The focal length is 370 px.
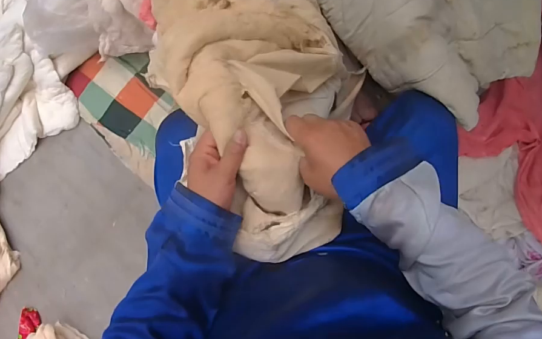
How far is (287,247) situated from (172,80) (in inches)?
10.81

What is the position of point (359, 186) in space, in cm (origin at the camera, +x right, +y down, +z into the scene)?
(9.7, 1.8, 39.5)

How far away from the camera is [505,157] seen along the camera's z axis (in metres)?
0.95

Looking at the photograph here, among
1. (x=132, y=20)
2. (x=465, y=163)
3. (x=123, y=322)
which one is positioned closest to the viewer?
(x=123, y=322)

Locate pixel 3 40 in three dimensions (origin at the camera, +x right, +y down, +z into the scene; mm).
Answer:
(-793, -417, 869)

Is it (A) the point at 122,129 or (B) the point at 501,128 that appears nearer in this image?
(B) the point at 501,128

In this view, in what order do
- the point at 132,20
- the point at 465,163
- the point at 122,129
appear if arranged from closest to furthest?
the point at 132,20 → the point at 465,163 → the point at 122,129

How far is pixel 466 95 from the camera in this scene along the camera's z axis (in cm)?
57.0

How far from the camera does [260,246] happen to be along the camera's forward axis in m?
0.49

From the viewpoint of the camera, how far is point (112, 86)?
105.7 cm

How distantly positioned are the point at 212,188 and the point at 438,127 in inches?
15.97

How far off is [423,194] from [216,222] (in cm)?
24.6

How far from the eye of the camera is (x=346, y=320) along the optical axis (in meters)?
0.35

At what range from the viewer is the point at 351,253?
1.826 ft

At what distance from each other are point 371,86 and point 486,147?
38.9 centimetres

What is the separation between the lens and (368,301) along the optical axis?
374 millimetres

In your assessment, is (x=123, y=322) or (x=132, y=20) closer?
(x=123, y=322)

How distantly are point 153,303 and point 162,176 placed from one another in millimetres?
255

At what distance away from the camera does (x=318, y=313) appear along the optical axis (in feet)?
1.19

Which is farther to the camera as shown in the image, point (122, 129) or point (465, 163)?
point (122, 129)

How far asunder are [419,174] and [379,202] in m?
0.07

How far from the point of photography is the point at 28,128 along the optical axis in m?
1.02

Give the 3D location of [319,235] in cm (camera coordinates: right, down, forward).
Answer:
(7.3, 9.6, 53.9)
